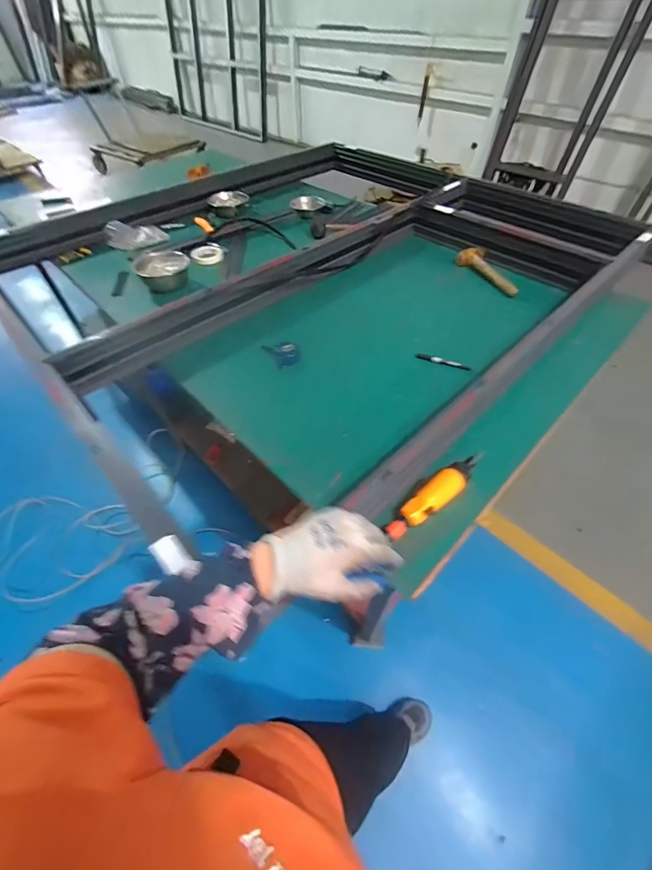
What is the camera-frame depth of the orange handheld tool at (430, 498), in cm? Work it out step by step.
Opposite edges: (384, 532), (476, 460)
Physical size parallel to the image plane: about 21.0 cm
Size in pixels = sqrt((476 - 384)^2 + (532 - 460)^2) = 117 px
Focal length: about 360 px
Distance = focal length * physical size / size in pixels = 360 * 21.0 / 117 = 64.6 cm
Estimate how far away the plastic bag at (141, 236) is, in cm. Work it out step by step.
Opposite edges: (104, 231), (169, 240)
Physical size parallel to the image plane: about 24.9 cm
Size in pixels = sqrt((169 - 104)^2 + (240 - 231)^2) = 66 px
Distance = focal length * physical size / size in pixels = 360 * 24.9 / 66 = 135.8 cm
